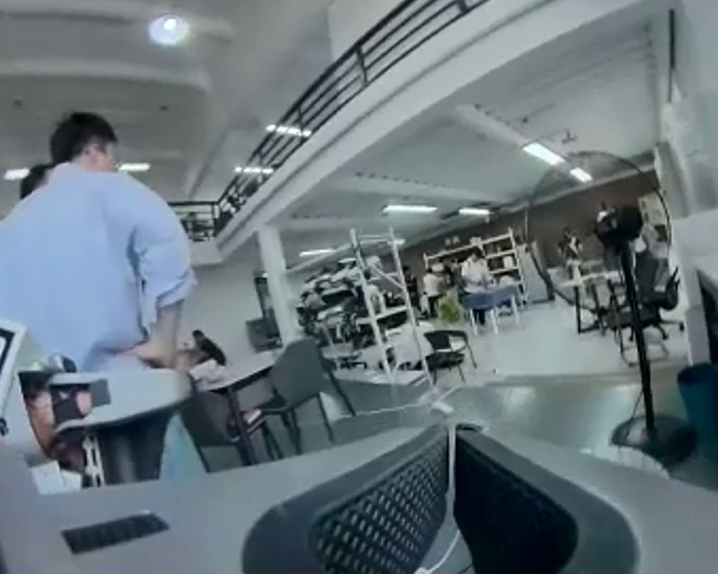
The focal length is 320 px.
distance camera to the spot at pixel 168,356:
78.5 cm
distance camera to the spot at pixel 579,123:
313.7 cm
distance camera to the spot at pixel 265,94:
501.4 cm
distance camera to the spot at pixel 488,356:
398.4 cm
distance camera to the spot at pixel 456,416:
213.4 cm
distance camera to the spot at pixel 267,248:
499.6 cm
